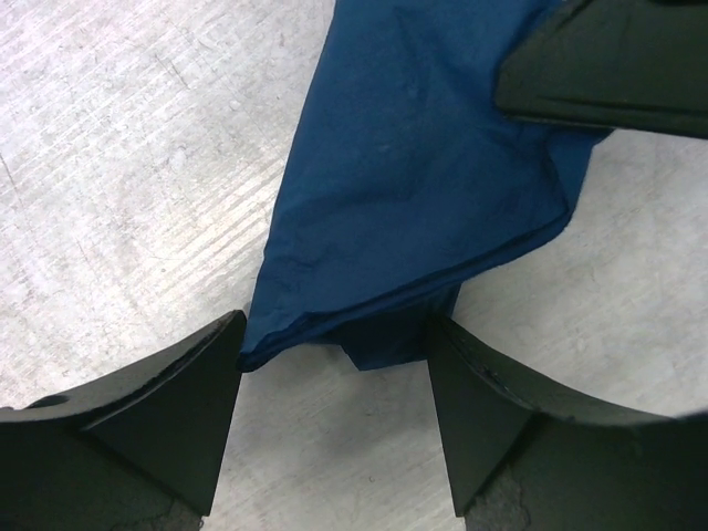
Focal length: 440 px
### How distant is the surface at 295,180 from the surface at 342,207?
0.7 inches

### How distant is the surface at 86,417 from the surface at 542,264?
5.5 inches

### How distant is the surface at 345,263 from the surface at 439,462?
3.7 inches

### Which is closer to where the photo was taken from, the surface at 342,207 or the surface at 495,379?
the surface at 495,379

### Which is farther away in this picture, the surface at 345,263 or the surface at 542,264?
the surface at 542,264

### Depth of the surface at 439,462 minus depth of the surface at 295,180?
1.5 inches

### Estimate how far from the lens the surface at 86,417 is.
2.5 inches

